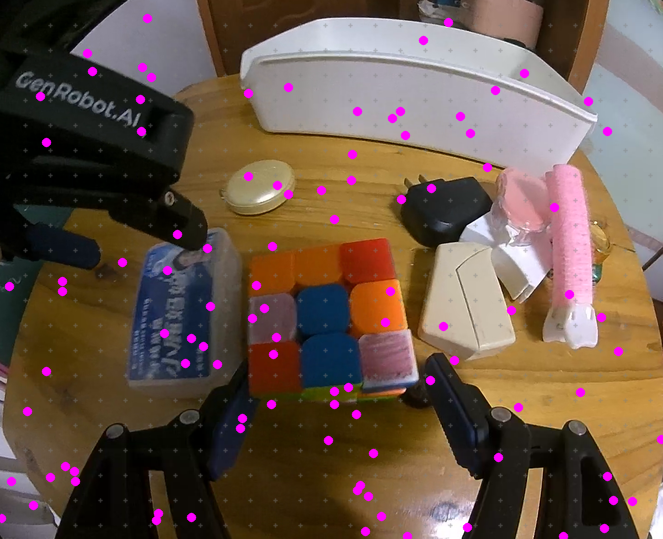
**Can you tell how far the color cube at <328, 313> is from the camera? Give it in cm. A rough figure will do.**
9

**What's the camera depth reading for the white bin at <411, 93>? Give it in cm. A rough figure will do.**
17

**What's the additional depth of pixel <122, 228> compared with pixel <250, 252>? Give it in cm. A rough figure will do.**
3

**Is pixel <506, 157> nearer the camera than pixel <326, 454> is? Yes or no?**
No.

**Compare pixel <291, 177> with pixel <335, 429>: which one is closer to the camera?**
pixel <335, 429>

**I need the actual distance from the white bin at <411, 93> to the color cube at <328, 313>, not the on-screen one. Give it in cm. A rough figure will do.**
18

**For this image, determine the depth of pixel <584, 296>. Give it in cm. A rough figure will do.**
10

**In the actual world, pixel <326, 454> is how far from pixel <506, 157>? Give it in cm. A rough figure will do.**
24

